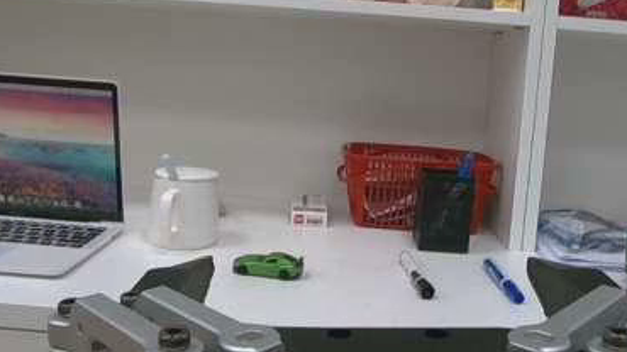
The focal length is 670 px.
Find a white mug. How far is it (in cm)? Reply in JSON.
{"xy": [183, 209], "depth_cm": 84.2}
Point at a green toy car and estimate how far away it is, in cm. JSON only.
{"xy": [268, 266], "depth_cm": 76.4}
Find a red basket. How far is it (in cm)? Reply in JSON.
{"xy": [400, 181], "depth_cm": 102.0}
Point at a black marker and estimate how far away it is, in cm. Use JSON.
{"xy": [416, 276], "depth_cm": 77.4}
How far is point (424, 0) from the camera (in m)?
0.964
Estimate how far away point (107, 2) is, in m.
1.131
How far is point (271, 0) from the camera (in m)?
0.934
